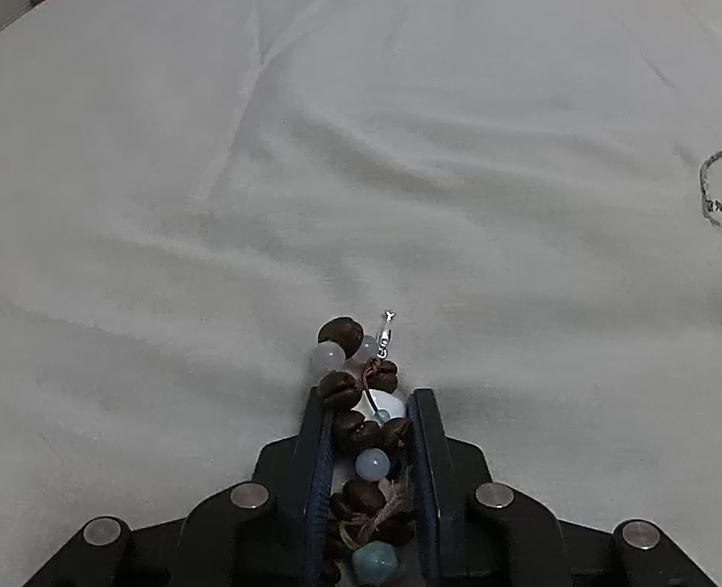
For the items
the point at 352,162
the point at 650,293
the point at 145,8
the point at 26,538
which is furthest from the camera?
the point at 145,8

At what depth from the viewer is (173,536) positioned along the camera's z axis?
69 mm

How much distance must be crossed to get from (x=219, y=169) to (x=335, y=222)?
0.061 metres

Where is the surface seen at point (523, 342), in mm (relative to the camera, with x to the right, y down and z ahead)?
(45, 14, 129)

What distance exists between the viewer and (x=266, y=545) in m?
0.067

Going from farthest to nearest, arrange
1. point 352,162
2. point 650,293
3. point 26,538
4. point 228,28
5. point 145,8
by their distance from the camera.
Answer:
point 145,8, point 228,28, point 352,162, point 650,293, point 26,538

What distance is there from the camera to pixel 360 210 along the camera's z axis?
0.165 meters

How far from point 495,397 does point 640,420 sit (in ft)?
0.136

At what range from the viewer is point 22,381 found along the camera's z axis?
0.422 feet

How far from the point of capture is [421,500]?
81mm

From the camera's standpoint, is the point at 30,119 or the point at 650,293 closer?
the point at 650,293

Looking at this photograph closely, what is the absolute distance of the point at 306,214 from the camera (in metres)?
0.166

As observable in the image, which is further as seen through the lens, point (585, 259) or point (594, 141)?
point (594, 141)

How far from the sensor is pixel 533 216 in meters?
0.160

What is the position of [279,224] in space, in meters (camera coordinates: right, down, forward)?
(-0.028, -0.024, 0.164)

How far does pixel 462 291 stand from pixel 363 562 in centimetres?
8.2

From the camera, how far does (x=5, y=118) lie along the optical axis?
262mm

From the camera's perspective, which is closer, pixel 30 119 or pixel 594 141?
pixel 594 141

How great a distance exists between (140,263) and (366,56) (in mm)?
172

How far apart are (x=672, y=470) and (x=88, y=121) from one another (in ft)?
1.008

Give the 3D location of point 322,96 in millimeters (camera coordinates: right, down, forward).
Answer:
(-19, -95, 219)

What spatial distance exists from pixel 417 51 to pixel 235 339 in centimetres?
20.1

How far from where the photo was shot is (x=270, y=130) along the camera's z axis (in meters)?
0.201
